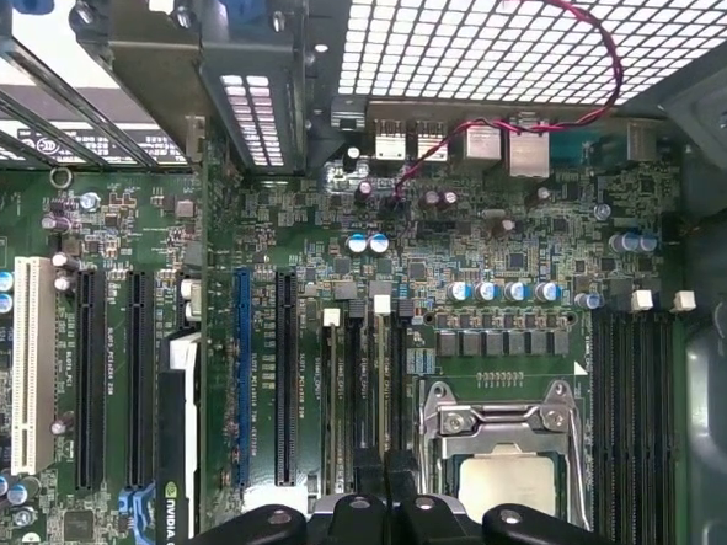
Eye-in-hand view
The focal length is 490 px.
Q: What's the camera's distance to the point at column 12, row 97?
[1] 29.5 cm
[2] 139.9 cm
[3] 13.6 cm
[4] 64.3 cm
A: 3
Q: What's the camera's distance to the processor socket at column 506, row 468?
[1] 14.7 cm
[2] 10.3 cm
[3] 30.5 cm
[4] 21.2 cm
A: 4
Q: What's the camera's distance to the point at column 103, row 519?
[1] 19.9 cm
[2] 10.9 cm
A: 1
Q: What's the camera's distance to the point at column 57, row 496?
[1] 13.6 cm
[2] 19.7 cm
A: 2
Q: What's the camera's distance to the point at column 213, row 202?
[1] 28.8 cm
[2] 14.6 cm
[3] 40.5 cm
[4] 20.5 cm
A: 2
